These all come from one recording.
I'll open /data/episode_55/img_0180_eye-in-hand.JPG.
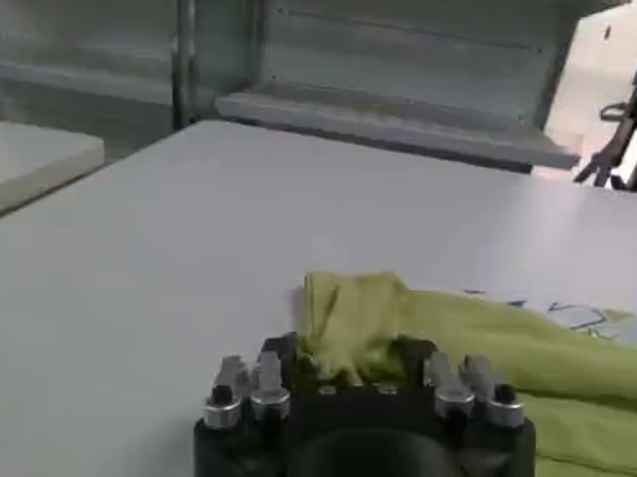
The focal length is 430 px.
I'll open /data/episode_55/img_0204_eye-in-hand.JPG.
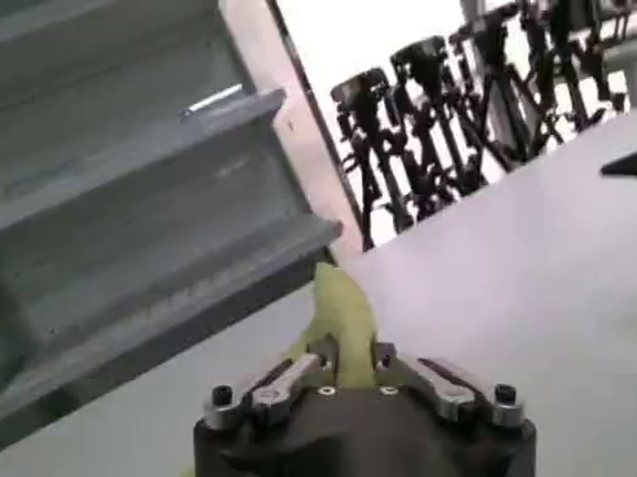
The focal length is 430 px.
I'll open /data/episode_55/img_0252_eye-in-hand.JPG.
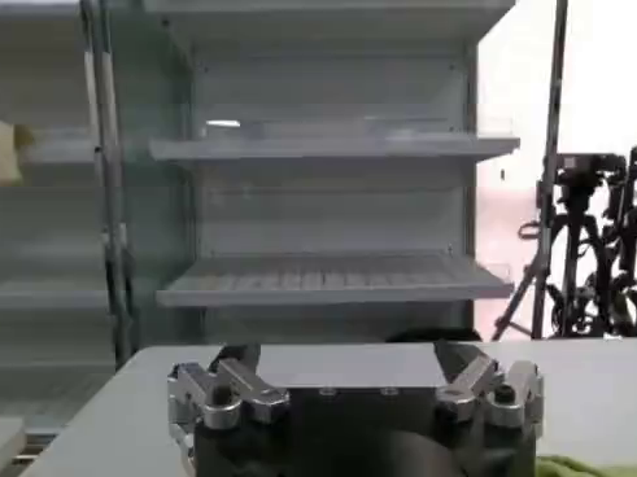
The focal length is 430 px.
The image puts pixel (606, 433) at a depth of 391mm.
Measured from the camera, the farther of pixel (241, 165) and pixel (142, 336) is pixel (241, 165).
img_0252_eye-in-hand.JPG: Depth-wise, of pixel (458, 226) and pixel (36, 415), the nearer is pixel (36, 415).
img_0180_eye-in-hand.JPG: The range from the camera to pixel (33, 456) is 158mm.
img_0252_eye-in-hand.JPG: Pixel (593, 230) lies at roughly 1191mm from the camera.
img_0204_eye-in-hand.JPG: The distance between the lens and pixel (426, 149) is 1319mm.
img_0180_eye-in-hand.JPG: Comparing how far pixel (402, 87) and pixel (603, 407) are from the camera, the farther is pixel (402, 87).
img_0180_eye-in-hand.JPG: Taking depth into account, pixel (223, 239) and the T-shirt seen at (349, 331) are 147mm apart.
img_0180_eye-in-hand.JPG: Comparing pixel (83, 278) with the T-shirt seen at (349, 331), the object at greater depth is pixel (83, 278).
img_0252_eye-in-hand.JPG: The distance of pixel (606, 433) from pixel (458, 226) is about 1067mm.
